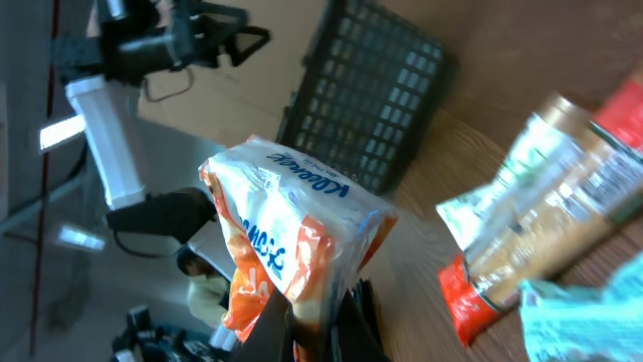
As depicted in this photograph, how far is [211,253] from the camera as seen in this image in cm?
47.9

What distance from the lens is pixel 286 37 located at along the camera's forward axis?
91.8 centimetres

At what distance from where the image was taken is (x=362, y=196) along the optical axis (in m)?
0.088

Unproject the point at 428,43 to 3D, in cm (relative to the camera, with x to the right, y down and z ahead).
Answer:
(20.3, -25.1, 59.9)

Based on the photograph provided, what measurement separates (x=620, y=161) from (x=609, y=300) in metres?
0.105

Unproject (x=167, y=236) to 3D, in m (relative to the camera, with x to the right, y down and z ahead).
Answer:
(-0.215, 0.081, 0.461)

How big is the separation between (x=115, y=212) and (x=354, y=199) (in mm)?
457

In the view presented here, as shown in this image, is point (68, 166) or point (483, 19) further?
point (68, 166)

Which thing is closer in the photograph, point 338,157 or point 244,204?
point 244,204

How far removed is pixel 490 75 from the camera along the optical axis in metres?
0.512

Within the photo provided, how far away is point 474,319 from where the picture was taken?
13.31 inches

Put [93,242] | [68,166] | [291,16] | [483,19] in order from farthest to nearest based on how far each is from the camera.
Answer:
[93,242] → [68,166] → [291,16] → [483,19]

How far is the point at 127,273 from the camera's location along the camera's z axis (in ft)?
12.658

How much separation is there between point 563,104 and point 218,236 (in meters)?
0.445

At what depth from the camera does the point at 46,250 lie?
3.447 meters

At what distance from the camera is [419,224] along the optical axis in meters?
0.547

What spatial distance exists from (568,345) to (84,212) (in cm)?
445.6

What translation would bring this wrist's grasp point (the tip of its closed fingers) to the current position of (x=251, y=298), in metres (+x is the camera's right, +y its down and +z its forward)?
(-0.021, 0.003, 0.010)

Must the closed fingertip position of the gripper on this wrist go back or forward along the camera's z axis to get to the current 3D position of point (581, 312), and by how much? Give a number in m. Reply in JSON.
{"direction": "forward", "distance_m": 0.136}

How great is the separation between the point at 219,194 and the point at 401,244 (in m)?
0.525

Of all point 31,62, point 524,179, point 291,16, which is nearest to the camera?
point 524,179

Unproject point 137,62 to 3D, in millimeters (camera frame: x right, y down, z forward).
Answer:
(-252, -162, 449)

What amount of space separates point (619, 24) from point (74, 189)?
4.325 m

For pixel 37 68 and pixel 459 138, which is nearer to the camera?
pixel 459 138

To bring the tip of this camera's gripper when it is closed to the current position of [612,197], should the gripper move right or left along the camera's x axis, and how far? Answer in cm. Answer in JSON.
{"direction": "right", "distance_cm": 22.6}

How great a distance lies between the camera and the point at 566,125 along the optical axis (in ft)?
0.965

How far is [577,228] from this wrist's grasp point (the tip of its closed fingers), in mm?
273
